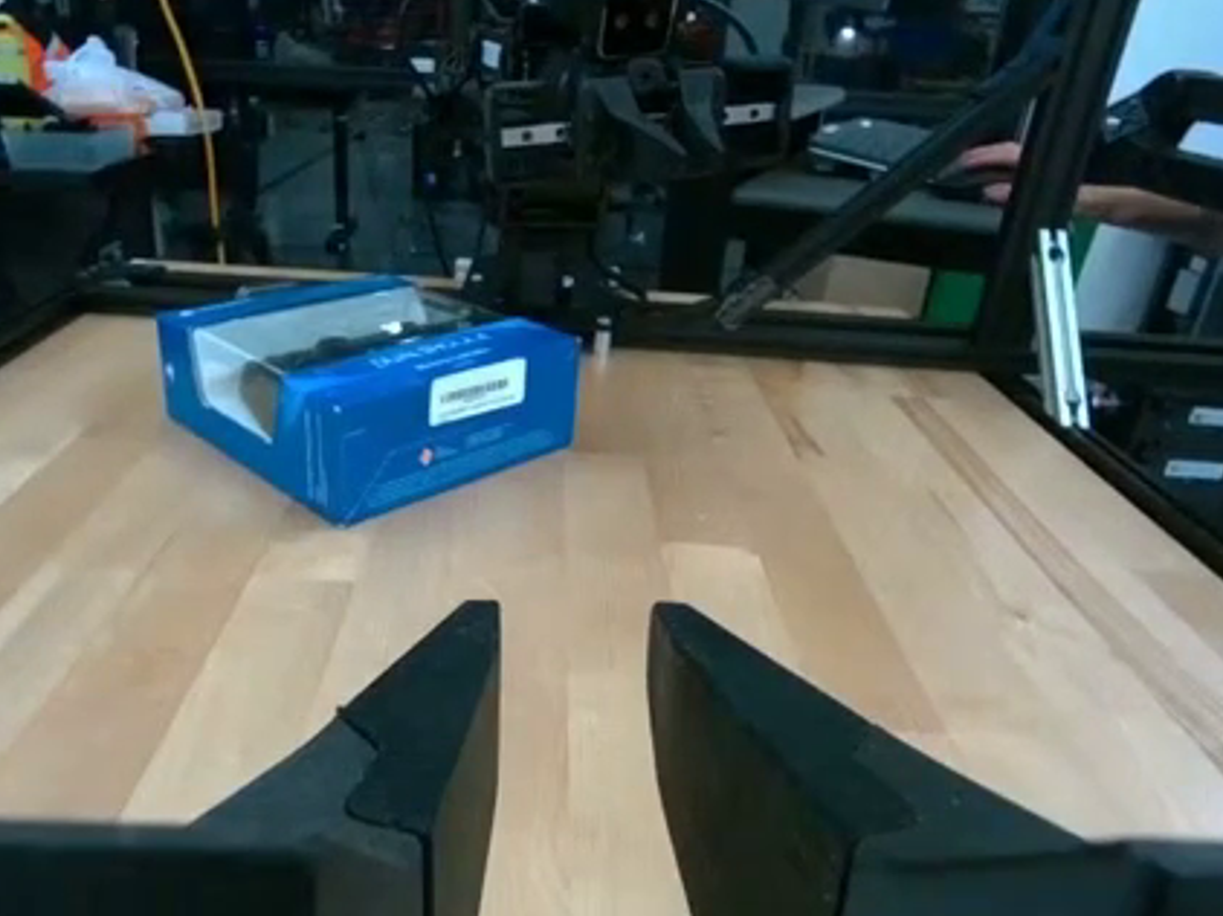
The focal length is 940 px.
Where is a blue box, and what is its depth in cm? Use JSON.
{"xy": [375, 389], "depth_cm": 45.8}
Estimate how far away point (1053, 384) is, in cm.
66.6
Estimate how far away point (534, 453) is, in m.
0.55
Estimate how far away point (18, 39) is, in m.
2.04
